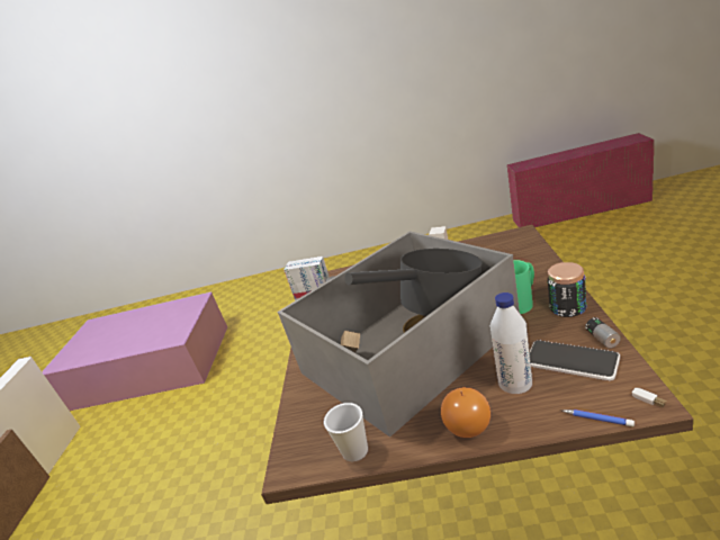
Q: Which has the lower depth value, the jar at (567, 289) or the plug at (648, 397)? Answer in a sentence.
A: Depth-wise, of the jar at (567, 289) and the plug at (648, 397), the nearer is the plug.
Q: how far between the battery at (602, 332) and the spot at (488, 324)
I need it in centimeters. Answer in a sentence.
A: The straight-line distance between the battery at (602, 332) and the spot at (488, 324) is 21.0 cm.
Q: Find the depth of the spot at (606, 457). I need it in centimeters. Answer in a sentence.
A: The distance from the camera to the spot at (606, 457) is 168.7 cm.
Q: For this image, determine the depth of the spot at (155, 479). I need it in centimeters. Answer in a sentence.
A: Measured from the camera, the spot at (155, 479) is 212.5 cm away.
